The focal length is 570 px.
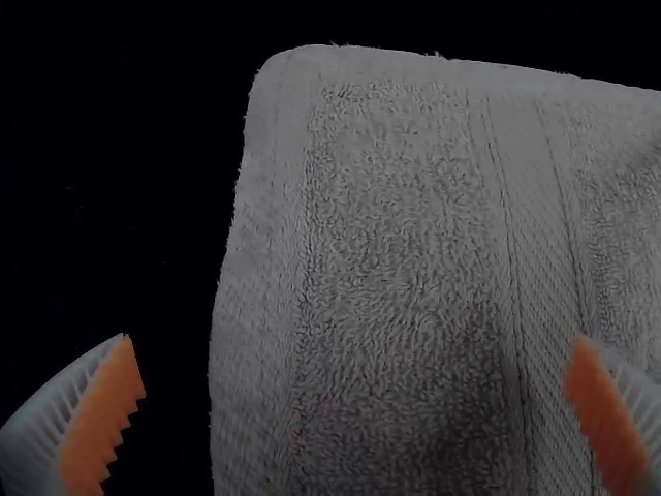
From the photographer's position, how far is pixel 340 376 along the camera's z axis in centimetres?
12.1

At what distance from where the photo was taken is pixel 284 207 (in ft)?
0.432

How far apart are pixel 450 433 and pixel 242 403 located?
45 mm

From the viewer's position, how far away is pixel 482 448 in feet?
0.383

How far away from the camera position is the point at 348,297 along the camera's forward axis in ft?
0.417

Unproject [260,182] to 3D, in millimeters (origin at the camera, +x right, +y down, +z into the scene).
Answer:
(-24, -18, 134)

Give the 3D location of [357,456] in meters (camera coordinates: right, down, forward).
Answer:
(-0.001, 0.042, 0.115)

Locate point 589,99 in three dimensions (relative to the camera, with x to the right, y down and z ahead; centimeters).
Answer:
(6.9, -4.8, 15.3)

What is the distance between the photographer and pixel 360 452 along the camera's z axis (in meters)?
0.115

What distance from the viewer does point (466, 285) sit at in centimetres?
13.0

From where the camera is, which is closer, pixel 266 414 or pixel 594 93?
pixel 266 414

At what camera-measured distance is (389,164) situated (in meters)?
0.138

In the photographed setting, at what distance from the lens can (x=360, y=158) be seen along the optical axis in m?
0.138

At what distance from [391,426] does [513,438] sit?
0.028 m

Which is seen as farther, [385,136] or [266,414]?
[385,136]

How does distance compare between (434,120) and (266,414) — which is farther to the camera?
(434,120)

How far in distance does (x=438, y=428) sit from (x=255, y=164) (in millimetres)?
75

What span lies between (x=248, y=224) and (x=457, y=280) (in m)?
0.050

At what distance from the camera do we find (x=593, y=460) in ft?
0.381
